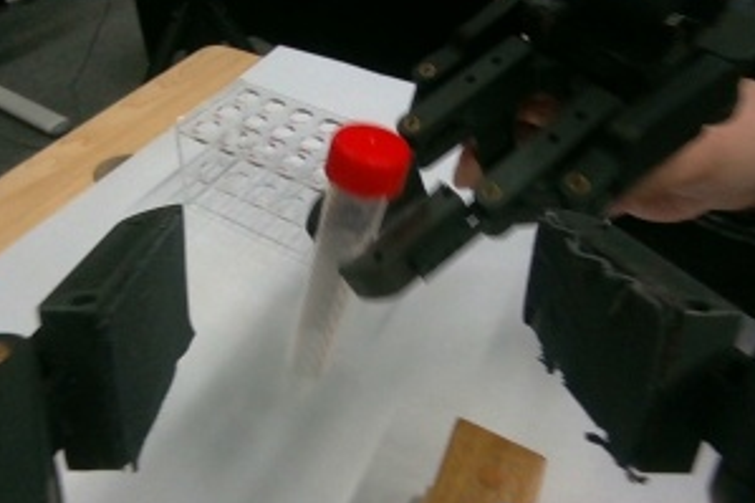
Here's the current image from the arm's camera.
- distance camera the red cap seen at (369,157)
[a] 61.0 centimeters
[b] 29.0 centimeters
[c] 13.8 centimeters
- [c] 13.8 centimeters
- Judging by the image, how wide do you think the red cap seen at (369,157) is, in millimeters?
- 20 millimeters
